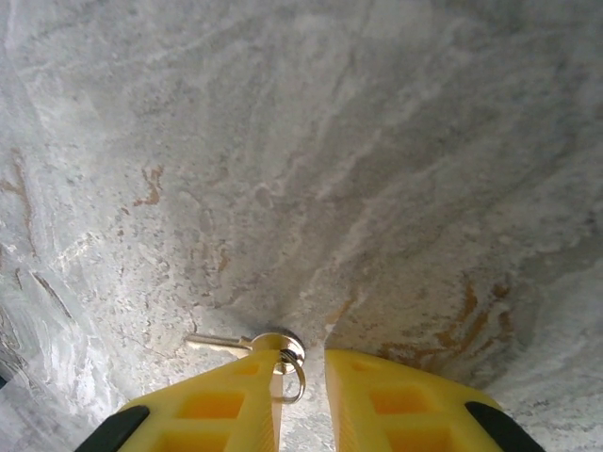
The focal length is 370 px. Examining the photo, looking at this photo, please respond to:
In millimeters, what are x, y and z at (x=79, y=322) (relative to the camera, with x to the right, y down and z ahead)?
(-86, 37, 141)

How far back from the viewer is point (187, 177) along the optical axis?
0.07 meters

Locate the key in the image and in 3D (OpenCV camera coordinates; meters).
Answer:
(252,345), at (-0.013, 0.031, 0.097)

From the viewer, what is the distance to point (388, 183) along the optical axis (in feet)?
0.18

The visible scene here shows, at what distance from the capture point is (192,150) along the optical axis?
66 mm

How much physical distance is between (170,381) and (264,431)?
9.5 cm

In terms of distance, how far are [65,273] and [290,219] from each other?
93mm

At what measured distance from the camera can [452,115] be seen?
0.05 meters

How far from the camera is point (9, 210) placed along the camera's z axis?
4.22 inches

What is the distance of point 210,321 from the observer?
0.10 meters

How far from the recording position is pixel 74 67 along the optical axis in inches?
2.55

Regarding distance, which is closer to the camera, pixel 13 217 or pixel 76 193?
pixel 76 193

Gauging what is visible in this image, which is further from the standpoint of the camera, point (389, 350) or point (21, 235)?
point (21, 235)

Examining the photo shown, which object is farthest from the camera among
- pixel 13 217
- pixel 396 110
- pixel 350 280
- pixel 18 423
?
pixel 18 423

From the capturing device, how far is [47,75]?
0.07 m

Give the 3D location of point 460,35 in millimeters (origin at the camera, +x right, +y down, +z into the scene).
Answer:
(18, -21, 41)

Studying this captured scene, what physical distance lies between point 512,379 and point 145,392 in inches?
5.97
